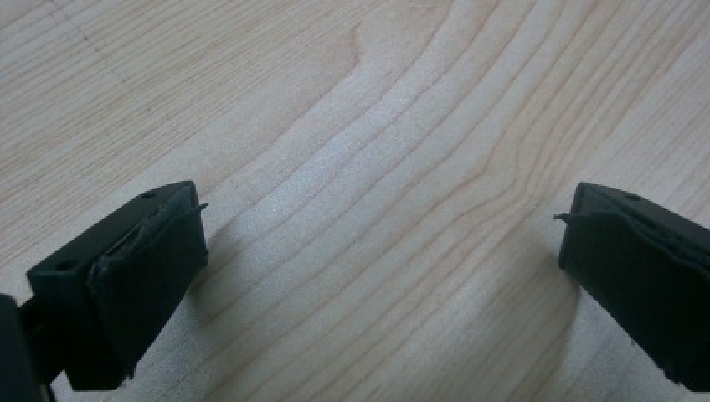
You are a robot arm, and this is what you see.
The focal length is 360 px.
> What's the camera depth reading for point [546, 371]? Measure in inches.
Approximately 3.5 inches.
> the depth at point [514, 354]? Measure in inches.
Approximately 3.5 inches.
> Please compare point [648, 136] and point [670, 295] and say which is nearer to the camera.
Point [670, 295].
> Q: distance between point [514, 354] and point [665, 362]? Measure in inches.
Approximately 1.3 inches.
> Let me know the depth of point [416, 148]. Measure in inches.
Approximately 4.3 inches.
> Report the depth value at point [665, 362]. Measure in inches.
Approximately 2.5 inches.
